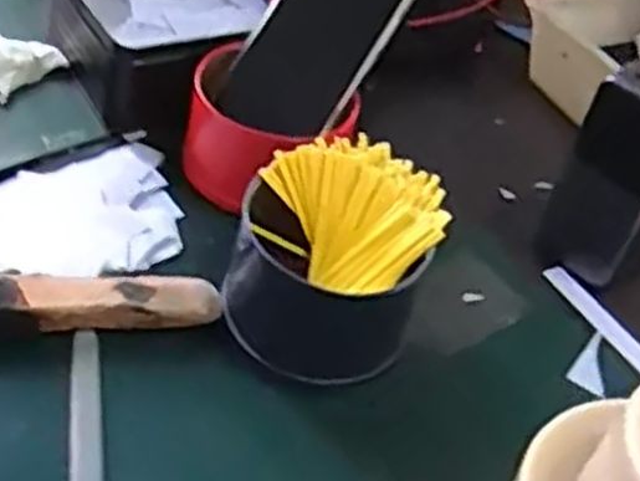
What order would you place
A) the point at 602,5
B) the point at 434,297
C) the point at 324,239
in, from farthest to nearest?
the point at 602,5 → the point at 434,297 → the point at 324,239

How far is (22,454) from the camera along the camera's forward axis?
16.78 inches

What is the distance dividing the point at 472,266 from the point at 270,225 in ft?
0.49

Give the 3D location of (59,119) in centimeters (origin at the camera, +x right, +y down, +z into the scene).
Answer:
(-17.3, -7.9, 60.4)

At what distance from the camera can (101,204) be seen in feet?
1.83

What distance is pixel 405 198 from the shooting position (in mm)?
497

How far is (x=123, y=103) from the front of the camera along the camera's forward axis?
597 millimetres

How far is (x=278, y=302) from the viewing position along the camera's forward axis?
0.50 metres

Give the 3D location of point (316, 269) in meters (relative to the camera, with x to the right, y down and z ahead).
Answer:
(-0.003, 0.015, 0.503)

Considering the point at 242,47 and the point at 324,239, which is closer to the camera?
the point at 324,239

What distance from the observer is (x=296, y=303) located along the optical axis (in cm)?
50.0

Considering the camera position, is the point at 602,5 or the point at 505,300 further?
the point at 602,5

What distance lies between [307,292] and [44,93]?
256 mm

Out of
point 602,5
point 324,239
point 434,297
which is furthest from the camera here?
point 602,5

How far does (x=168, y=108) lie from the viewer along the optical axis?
0.61 m

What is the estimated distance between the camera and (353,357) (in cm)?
50.5

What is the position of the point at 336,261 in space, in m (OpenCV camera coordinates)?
(0.007, 0.010, 0.500)

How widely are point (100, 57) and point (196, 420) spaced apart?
255 mm

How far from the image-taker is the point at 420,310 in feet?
1.80

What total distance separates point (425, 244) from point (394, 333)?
0.180 ft

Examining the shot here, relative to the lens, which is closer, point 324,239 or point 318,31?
point 324,239

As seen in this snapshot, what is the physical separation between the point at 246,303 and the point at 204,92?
15.3 cm

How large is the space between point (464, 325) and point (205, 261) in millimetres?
150
